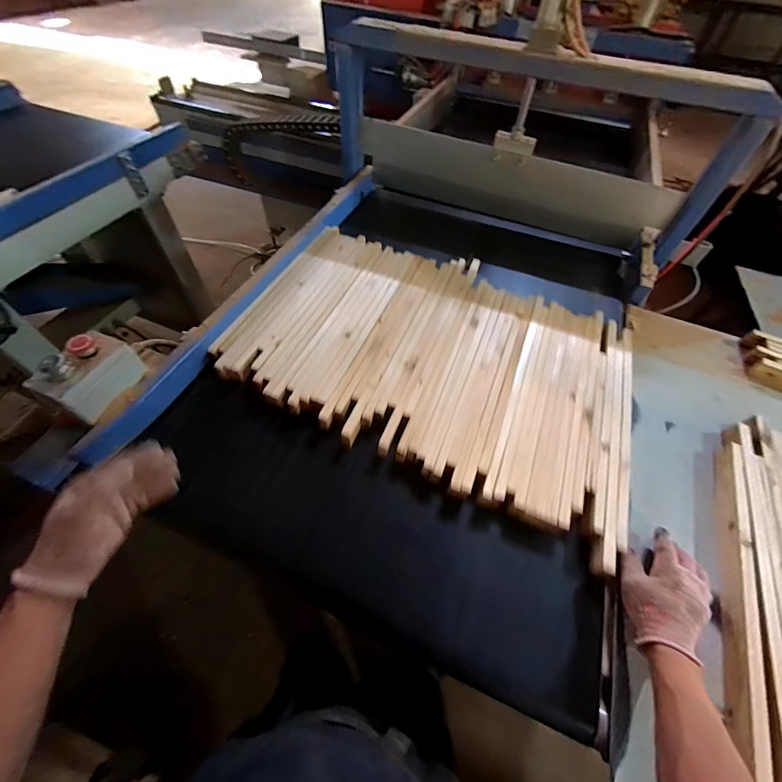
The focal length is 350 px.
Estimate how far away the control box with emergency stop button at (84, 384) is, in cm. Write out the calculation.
Opposite edges: (59, 406), (125, 342)
True size ≈ 14.6 cm
Apparent size = √((125 - 59)² + (406 - 342)²) = 92 px
Distance from the camera = focal length · true size / apparent size = 350 · 14.6 / 92 = 55.5 cm
